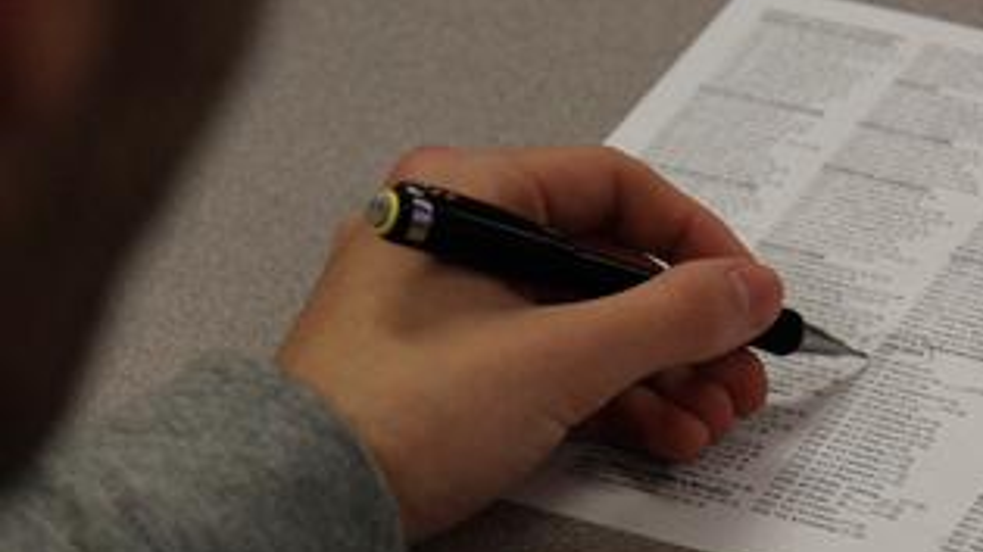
Operator: Quick check: width of the black pen @ (547, 254)?
Robot: 0.5 inches
